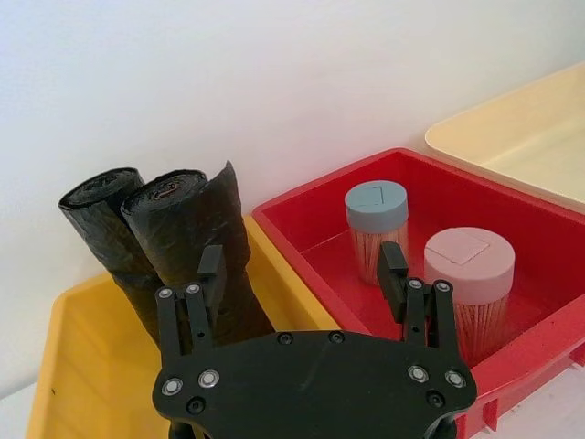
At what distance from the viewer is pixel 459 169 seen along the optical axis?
0.340 meters

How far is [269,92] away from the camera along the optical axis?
335mm

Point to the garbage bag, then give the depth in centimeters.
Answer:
(196, 233), 18.3 centimeters

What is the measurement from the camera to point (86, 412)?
0.247 meters

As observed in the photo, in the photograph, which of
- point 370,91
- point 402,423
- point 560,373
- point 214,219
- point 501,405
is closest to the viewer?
point 402,423

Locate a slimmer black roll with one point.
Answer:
(96,220)

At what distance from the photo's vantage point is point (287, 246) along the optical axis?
0.974 feet

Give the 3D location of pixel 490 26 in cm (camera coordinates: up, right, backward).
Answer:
(23.3, 23.7, -42.5)

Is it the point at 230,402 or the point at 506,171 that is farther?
the point at 506,171

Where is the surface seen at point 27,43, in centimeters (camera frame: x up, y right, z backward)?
(12.0, -17.8, -24.1)

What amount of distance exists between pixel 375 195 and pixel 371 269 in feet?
0.221

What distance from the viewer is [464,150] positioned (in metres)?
0.432

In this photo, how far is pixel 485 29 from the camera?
0.424 meters

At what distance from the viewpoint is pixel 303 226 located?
387 millimetres

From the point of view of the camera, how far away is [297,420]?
97 mm

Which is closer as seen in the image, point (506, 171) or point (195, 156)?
point (195, 156)

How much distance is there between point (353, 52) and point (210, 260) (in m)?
0.288

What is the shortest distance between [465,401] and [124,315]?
31.0 centimetres

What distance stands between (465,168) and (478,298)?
172 millimetres
